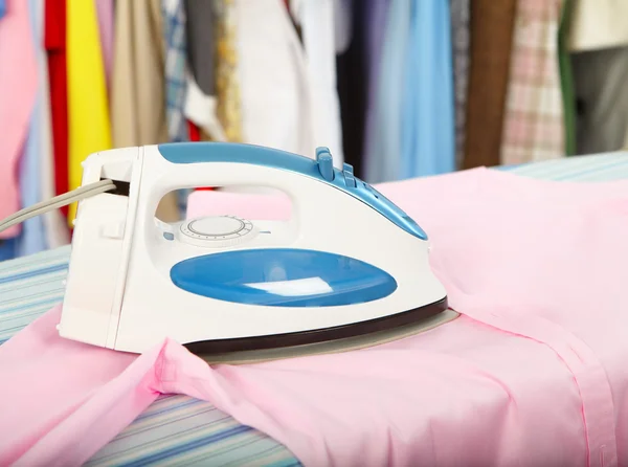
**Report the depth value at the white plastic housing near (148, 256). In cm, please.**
The depth is 63.2 centimeters.

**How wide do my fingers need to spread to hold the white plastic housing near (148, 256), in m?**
Around 0.111 meters across.

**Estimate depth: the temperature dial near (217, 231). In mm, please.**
Close to 674 millimeters.

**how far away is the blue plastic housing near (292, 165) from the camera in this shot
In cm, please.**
65.7 centimeters from the camera.

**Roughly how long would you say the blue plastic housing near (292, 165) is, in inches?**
7.4 inches, roughly.

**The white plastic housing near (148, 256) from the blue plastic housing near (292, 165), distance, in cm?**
~11.2 centimeters

